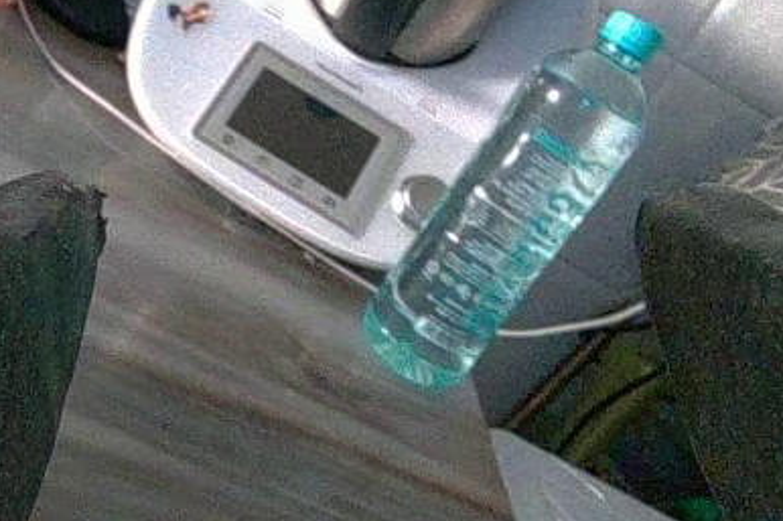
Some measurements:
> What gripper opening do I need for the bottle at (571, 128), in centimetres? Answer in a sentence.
To fit around the bottle at (571, 128), the fingers should spread 6.2 centimetres.
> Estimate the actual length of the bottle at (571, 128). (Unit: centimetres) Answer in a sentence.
The true length of the bottle at (571, 128), not its pixel size, is 22.3 centimetres.
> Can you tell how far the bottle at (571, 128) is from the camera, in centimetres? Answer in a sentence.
The bottle at (571, 128) has a depth from the camera of 40.4 centimetres.
